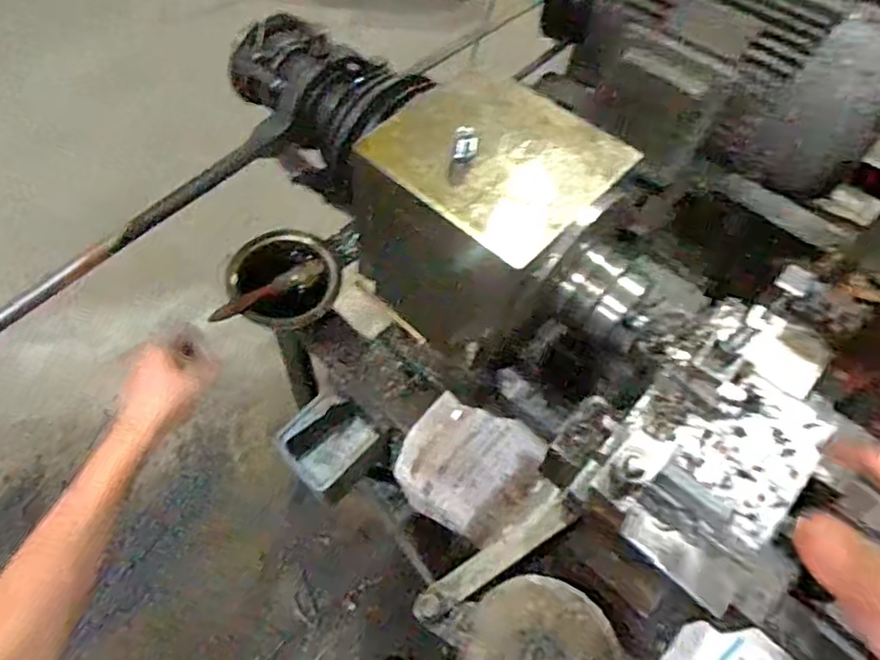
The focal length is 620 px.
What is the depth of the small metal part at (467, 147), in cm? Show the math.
Endpoints: (465, 126), (465, 163)
Real span: about 2.9 cm
Span in the image = 163 - 126 = 37 px
Depth = focal length * real span / span in the image = 620 * 2.9 / 37 = 48.6 cm
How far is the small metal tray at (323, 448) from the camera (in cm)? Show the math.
Endpoints: (297, 477), (362, 414)
Real span: about 10.6 cm
Span in the image = sqrt((362 - 297)^2 + (477 - 414)^2) = 91 px
Depth = focal length * real span / span in the image = 620 * 10.6 / 91 = 72.2 cm
